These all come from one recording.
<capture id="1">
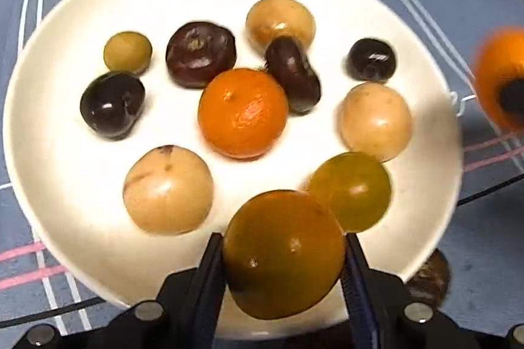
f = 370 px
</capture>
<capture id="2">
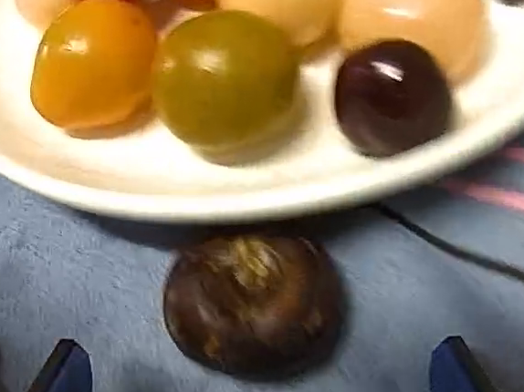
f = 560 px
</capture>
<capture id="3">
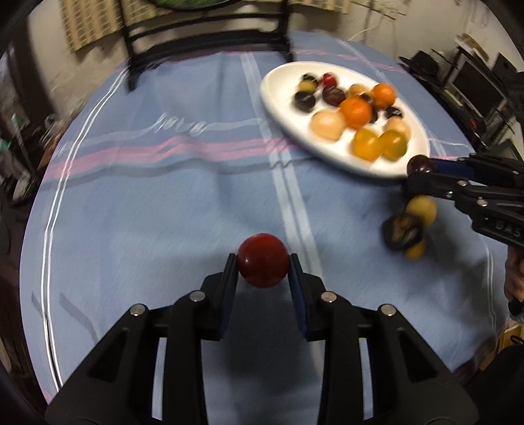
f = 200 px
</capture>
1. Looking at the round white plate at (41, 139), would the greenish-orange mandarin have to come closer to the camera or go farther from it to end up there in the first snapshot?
farther
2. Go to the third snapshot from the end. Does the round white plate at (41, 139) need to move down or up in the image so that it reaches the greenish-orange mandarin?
down
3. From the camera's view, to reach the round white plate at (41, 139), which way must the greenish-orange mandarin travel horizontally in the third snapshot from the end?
left
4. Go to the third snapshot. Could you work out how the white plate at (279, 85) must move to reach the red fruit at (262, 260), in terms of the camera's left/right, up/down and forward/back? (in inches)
left 1 in / down 8 in / back 6 in
